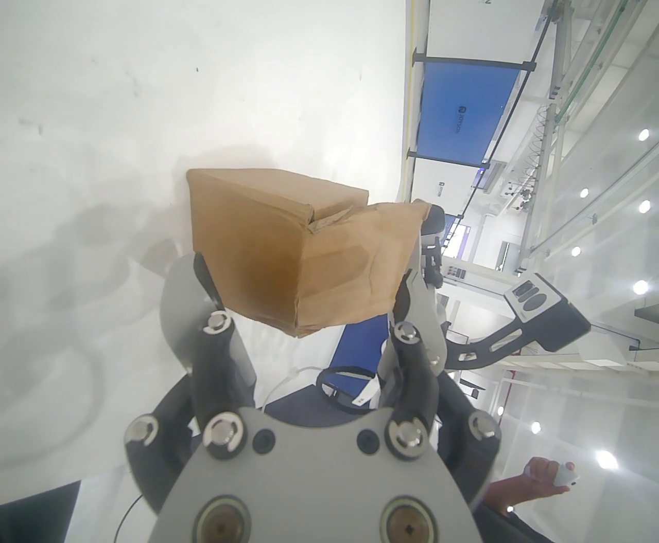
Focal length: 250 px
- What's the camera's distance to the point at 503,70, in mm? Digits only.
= 2284
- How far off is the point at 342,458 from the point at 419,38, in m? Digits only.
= 3.587
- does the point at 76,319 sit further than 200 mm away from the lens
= No
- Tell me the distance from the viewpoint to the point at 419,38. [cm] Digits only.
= 242.5
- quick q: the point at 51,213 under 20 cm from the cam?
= Yes
